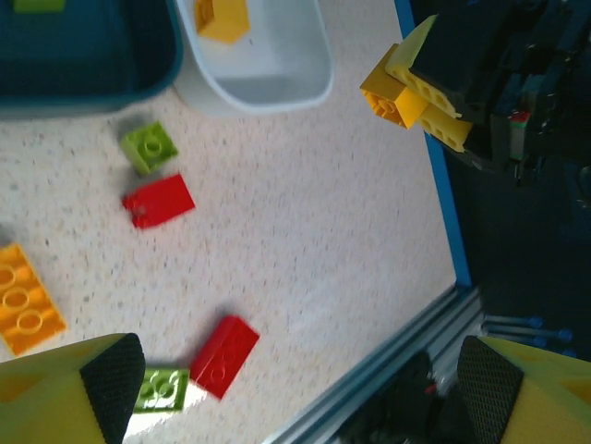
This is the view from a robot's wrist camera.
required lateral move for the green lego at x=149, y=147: left
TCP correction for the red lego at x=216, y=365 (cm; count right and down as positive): (-7.0, +17.1)
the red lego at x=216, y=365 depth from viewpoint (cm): 30.0
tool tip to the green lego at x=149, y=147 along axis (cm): 21.2
